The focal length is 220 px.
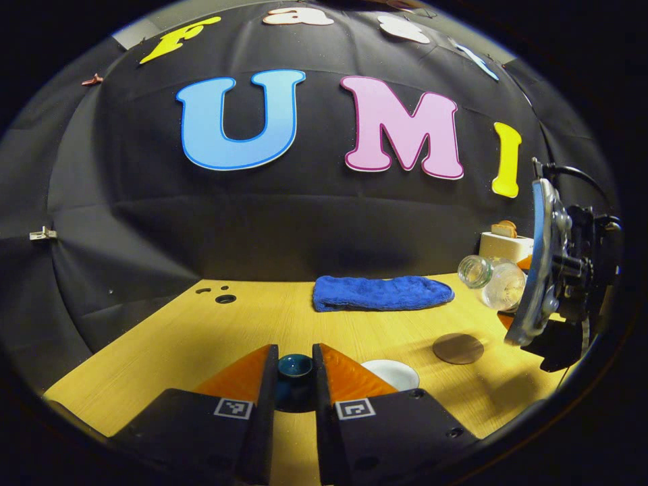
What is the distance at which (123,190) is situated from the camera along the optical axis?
1.222ft

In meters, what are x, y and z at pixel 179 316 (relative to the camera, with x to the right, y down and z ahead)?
(-0.297, 0.178, 0.348)

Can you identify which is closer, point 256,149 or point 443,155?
point 256,149

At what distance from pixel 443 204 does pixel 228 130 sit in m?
0.56

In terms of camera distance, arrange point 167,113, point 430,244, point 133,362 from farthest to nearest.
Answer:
point 430,244, point 167,113, point 133,362

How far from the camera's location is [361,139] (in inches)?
16.81

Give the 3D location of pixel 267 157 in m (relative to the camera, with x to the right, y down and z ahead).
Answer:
(-0.113, -0.206, 0.408)

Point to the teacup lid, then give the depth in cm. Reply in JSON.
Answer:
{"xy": [295, 367], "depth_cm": 11.2}

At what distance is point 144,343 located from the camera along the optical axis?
8.84 inches

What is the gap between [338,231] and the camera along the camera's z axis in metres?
0.51

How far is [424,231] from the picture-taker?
20.69 inches

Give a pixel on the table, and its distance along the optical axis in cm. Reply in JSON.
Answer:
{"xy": [263, 324], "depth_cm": 36.5}

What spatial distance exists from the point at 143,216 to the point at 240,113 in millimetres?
400

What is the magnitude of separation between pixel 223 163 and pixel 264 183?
0.347 feet

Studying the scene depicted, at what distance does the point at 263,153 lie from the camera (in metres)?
0.40

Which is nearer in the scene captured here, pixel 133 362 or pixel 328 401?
pixel 328 401

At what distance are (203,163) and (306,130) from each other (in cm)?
24.3

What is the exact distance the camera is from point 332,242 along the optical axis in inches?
20.57

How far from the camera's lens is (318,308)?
42.7 centimetres

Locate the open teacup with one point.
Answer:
[391, 373]
